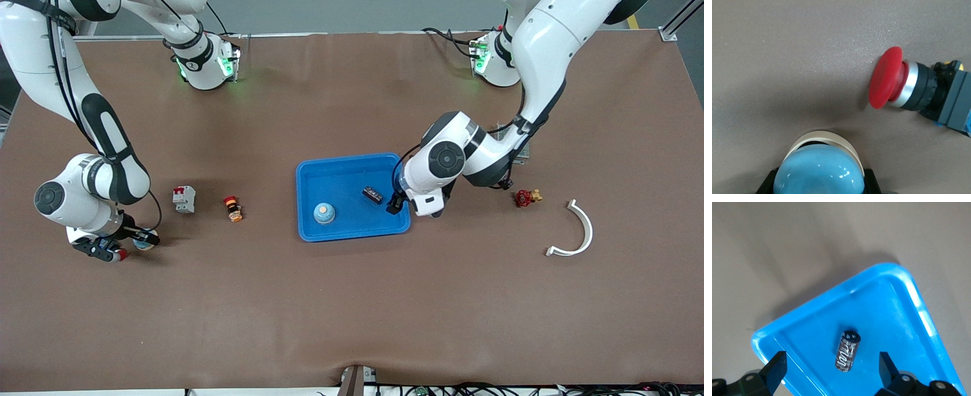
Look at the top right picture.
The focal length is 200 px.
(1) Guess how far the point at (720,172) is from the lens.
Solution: The depth of the point at (720,172) is 14.9 cm.
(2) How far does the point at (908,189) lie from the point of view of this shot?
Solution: The z-distance from the camera to the point at (908,189) is 15.1 cm.
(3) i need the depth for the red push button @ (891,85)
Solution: The red push button @ (891,85) has a depth from the camera of 11.2 cm.
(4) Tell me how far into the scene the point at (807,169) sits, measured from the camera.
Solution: Measured from the camera, the point at (807,169) is 11.3 cm away.
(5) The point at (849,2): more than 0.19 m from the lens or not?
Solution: no
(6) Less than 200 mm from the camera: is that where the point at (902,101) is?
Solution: yes
